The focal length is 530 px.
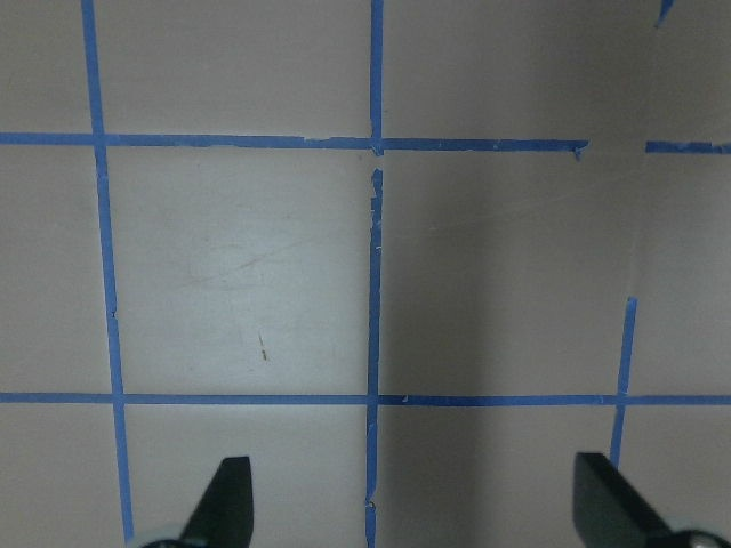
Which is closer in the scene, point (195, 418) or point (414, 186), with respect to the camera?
point (414, 186)

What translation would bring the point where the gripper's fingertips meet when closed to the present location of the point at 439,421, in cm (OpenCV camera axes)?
(5.6, 8.3, 35.1)

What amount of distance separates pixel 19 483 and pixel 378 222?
432 mm

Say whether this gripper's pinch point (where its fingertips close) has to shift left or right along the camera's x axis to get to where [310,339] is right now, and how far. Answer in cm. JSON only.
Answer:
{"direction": "left", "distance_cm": 6.7}

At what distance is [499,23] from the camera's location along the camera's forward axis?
1.446 ft

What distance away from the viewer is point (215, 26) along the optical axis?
437 millimetres

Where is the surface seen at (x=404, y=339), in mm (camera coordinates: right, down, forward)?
(34, 59, 494)

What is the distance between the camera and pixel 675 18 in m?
0.443

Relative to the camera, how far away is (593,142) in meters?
0.461

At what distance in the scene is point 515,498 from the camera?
1.736ft

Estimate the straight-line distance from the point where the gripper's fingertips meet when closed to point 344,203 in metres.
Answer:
0.333

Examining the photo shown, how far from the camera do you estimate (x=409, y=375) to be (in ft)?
1.645

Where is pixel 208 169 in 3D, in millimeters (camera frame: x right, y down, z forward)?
(-139, -93, 460)

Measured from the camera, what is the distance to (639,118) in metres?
0.458

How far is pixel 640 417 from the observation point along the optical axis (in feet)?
1.688

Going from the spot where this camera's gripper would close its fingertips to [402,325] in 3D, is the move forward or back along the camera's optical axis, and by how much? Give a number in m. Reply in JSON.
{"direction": "forward", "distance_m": 0.331}

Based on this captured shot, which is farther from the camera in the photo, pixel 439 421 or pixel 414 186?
pixel 439 421

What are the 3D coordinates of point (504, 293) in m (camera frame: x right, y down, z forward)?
(0.125, 0.016, 0.487)

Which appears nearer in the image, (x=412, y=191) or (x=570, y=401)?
(x=412, y=191)

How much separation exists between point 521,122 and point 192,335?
35.0cm

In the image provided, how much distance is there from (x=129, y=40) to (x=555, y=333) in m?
0.452

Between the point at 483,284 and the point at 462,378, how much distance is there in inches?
3.64

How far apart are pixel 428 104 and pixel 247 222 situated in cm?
18.8

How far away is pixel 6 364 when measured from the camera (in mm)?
491

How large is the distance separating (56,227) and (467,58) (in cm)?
38.6
